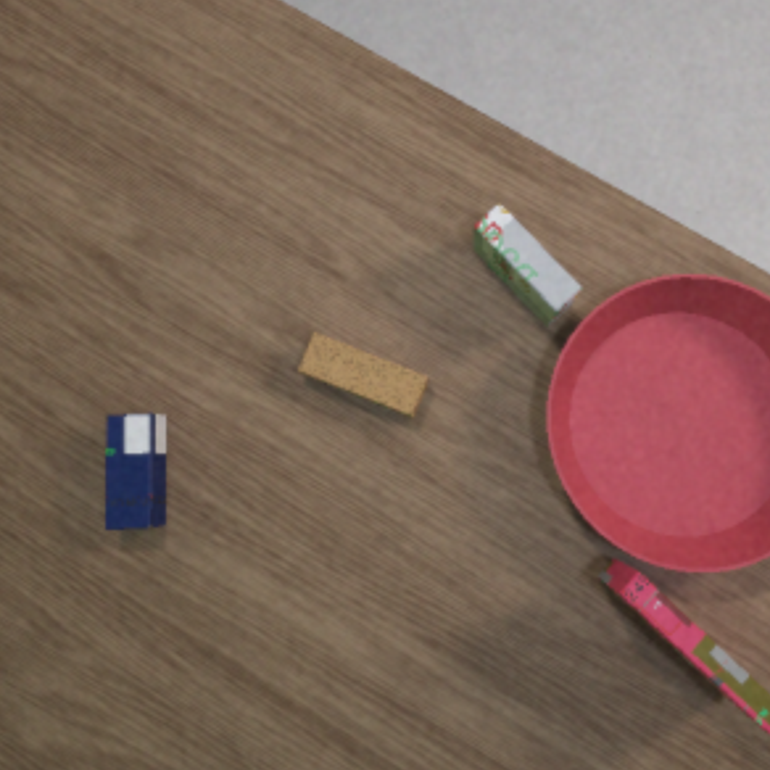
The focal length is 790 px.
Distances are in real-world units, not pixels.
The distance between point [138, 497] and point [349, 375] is 120 millimetres.
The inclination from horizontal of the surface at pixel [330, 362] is 1 deg.
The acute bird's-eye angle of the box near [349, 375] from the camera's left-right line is 22 deg.
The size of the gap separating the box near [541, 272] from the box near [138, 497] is 188 millimetres.
